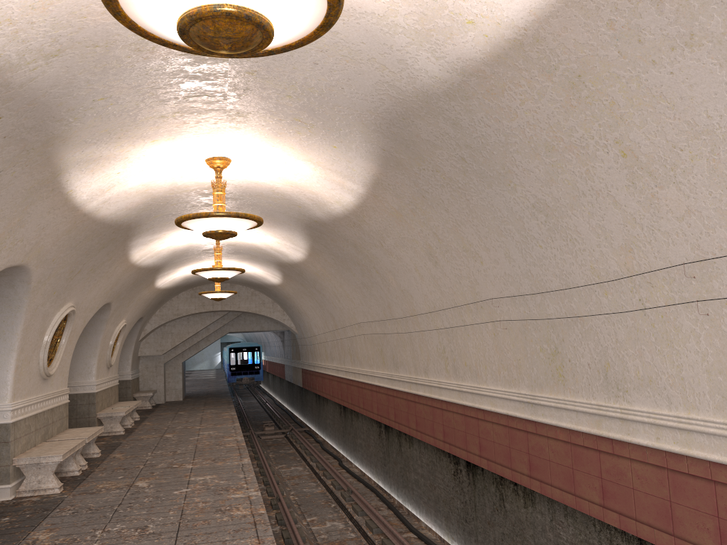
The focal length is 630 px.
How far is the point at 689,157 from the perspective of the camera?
3392 millimetres

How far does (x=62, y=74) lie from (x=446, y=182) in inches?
127

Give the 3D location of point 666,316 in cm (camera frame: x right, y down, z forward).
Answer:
(197, 29, 410)

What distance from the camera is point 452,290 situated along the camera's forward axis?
24.1 feet

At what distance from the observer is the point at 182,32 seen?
2595 mm

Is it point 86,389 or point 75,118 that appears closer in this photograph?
point 75,118

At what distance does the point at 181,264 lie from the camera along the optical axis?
15.1 metres

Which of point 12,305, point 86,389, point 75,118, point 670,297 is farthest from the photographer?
point 86,389

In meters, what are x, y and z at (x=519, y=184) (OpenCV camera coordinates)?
(1.21, -0.68, 4.91)

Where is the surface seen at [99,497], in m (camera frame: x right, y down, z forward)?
(-3.36, 2.86, 8.02)

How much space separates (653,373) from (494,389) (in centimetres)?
262

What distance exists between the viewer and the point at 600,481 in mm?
4995

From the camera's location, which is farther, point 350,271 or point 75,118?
point 350,271

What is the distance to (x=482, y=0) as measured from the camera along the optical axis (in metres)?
3.52

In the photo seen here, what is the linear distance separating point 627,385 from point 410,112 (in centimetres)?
267

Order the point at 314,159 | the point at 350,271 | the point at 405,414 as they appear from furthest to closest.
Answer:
the point at 350,271 → the point at 405,414 → the point at 314,159

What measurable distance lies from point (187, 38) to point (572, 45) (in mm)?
2066

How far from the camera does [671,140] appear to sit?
3.42 m

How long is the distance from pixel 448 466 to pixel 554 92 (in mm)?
6049

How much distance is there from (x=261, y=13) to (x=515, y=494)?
5.72m

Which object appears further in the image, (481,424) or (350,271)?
(350,271)

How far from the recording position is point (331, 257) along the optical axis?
1105 cm

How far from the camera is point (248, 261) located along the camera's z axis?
15.7m
